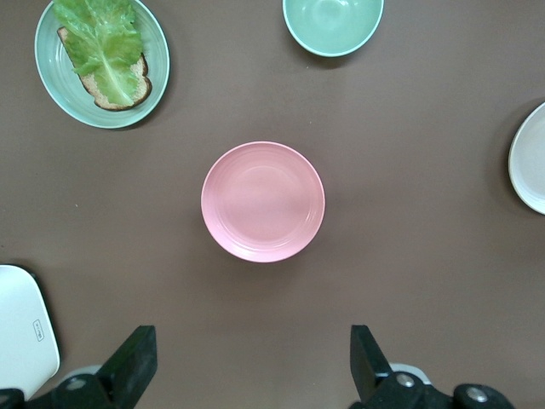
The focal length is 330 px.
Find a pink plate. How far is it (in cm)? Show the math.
Pixel: (261, 199)
Edges: (208, 174), (318, 229)
Size in the image = √((318 - 208)² + (229 - 174)²) = 123 px
Actual size ≈ 19.8 cm
Depth = focal length × actual size / size in the image = 330 × 19.8 / 123 = 53.1 cm
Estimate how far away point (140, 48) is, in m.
0.493
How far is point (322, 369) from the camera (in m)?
0.620
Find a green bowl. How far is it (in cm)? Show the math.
Pixel: (329, 27)
Edges: (289, 28), (375, 28)
Size in the image = 375 - 289 = 86 px
Actual size ≈ 12.2 cm
Depth = focal length × actual size / size in the image = 330 × 12.2 / 86 = 46.8 cm
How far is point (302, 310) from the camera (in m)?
0.595
